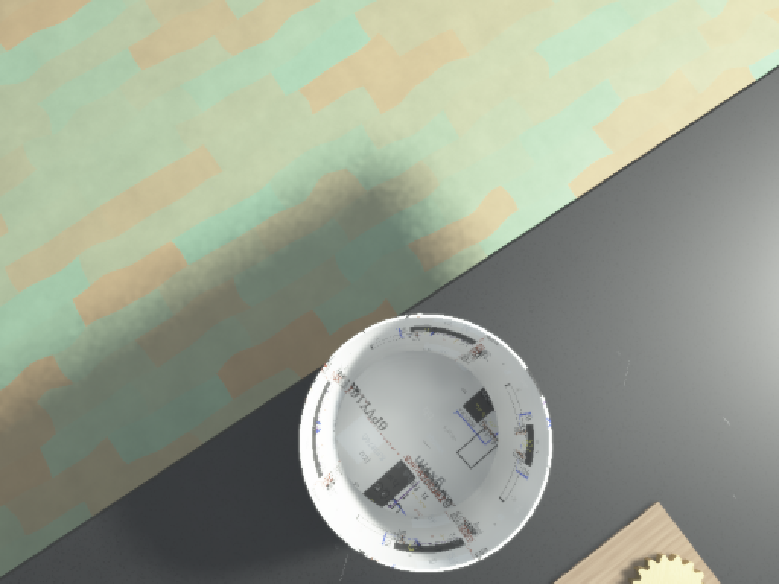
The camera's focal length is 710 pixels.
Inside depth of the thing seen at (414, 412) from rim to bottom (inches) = 3.9 in
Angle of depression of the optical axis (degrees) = 81 degrees
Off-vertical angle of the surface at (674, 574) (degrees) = 90 degrees
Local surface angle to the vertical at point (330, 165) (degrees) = 90 degrees
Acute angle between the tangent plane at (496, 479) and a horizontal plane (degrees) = 84 degrees
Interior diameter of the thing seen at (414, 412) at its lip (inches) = 4.2 in
